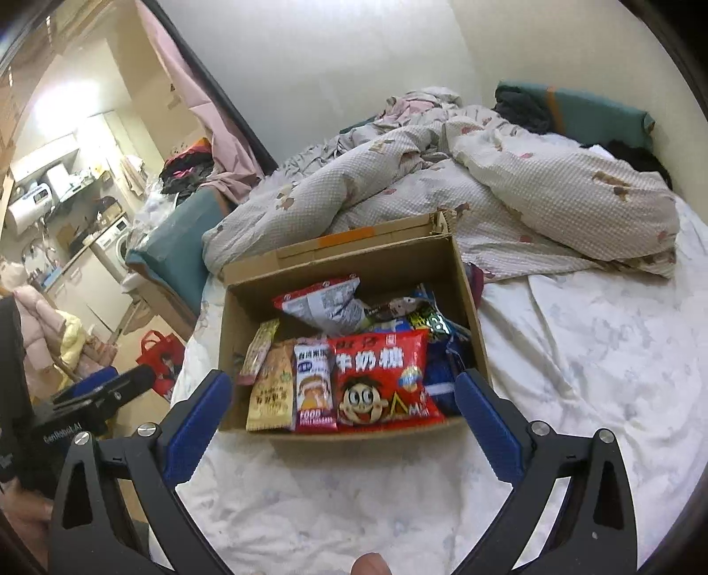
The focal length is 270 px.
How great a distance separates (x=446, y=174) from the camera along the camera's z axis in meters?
0.521

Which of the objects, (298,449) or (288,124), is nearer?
(298,449)

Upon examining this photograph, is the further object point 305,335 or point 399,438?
point 305,335

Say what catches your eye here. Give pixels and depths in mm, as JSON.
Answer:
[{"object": "rumpled patterned duvet", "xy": [508, 189], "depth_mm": 374}, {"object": "tan packet", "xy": [272, 389], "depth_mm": 272}, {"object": "pink-ended bar", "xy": [259, 349], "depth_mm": 299}, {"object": "open cardboard box", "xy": [230, 319], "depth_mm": 319}]

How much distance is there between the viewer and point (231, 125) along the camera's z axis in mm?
1008

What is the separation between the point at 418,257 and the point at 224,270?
0.245 m

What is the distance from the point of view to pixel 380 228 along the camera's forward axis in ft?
1.473

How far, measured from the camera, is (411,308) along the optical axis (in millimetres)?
293

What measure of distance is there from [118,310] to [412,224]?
280.7 centimetres

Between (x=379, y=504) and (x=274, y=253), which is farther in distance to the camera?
(x=274, y=253)

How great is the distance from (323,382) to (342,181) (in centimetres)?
39.7

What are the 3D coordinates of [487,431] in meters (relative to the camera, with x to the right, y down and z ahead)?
(0.051, 0.049, 0.078)

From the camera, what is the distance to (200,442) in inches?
3.06

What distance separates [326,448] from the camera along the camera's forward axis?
28.8 cm

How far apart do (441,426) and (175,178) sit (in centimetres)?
111.8

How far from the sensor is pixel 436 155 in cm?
61.4

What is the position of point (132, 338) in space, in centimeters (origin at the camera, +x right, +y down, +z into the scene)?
(-176.7, 36.8, 176.7)

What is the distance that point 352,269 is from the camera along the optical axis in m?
0.309
